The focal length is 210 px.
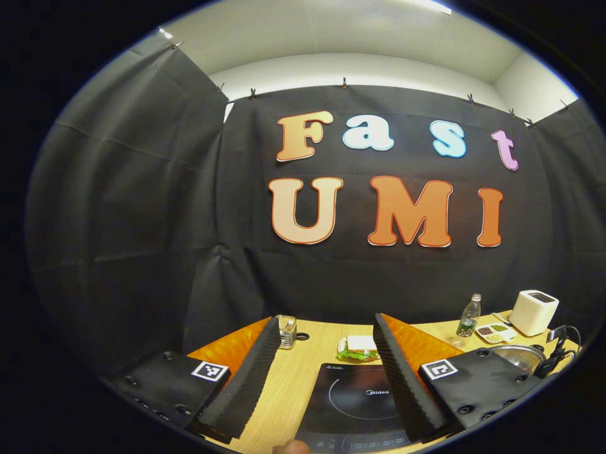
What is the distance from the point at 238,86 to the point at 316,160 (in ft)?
3.122

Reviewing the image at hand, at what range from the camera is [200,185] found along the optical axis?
763 millimetres

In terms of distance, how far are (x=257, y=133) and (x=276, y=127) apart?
4.13 inches

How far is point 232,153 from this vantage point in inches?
35.45

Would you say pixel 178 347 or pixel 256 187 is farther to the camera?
pixel 256 187

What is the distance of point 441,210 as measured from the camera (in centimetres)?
65.7

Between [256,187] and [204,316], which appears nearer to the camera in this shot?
[204,316]

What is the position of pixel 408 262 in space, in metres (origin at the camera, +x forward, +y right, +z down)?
(0.695, 0.404, 0.158)

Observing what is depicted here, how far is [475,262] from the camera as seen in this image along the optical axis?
59.0 cm

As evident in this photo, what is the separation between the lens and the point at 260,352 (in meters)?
0.092

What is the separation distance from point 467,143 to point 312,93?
83.9 centimetres

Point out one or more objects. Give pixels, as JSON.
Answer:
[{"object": "black induction cooktop", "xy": [361, 404]}]

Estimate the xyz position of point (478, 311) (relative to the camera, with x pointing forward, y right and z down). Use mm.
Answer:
(393, 532, 300)

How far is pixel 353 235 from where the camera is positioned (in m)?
0.772

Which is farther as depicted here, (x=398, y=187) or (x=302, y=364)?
(x=398, y=187)

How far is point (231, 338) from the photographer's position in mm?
103

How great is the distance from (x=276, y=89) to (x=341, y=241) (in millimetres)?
1096

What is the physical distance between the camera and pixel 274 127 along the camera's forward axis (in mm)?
905
